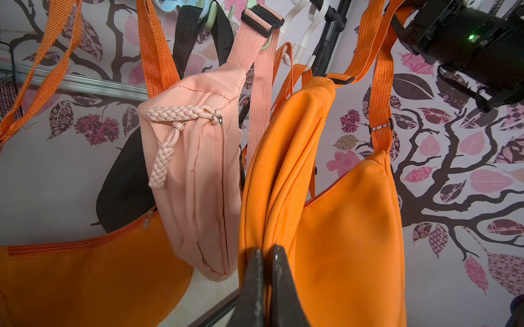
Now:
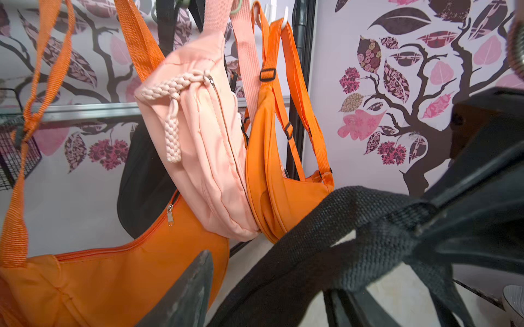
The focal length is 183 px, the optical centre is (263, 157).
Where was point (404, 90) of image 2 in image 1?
[395, 149]
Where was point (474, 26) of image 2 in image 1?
[467, 117]
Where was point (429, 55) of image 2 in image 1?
[424, 126]
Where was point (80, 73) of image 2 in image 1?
[87, 44]
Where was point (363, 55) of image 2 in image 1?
[367, 103]
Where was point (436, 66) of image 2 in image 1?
[427, 138]
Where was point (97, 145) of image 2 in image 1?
[86, 118]
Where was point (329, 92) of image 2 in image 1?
[329, 125]
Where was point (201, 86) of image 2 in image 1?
[208, 123]
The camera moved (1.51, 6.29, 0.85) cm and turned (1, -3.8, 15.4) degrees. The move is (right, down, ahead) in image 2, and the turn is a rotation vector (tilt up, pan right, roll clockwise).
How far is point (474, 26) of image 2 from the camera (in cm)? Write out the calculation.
In image 1: (467, 117)
Lens distortion: small, but non-square pixels can throw off triangulation
Depth by eye ≈ 45.3 cm
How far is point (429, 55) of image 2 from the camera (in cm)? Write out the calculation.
In image 1: (424, 126)
Lens distortion: small, but non-square pixels can throw off triangulation
Depth by eye ≈ 52.5 cm
